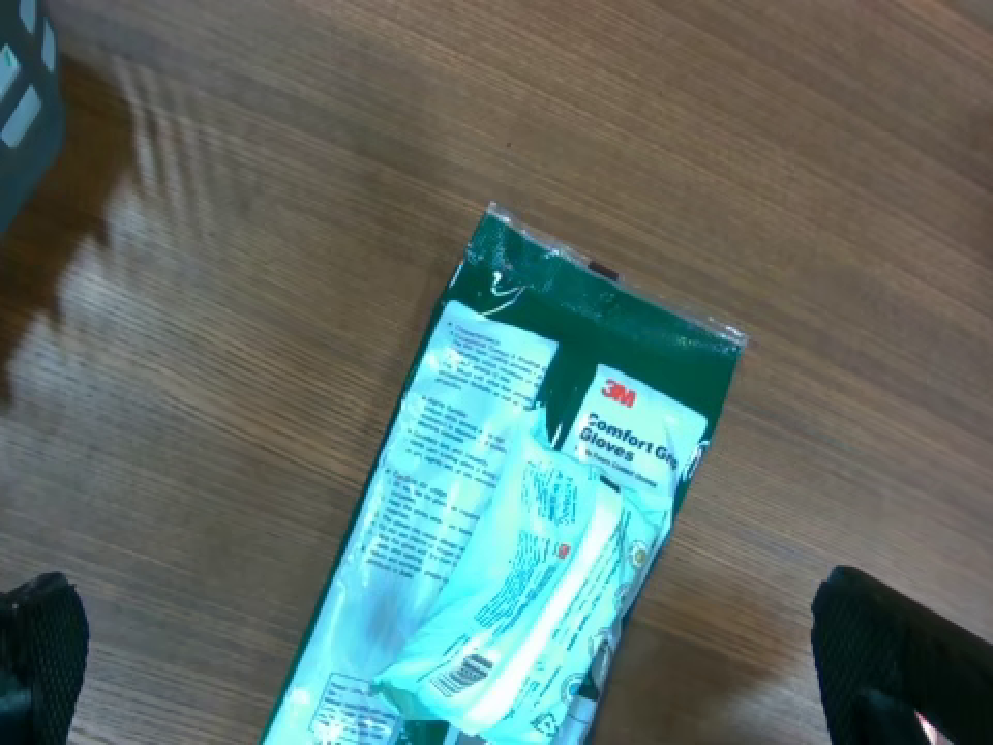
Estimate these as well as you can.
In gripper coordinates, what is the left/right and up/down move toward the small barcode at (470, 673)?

right by 0.3 centimeters and down by 12.9 centimeters

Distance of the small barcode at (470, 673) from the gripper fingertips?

16.1 centimeters

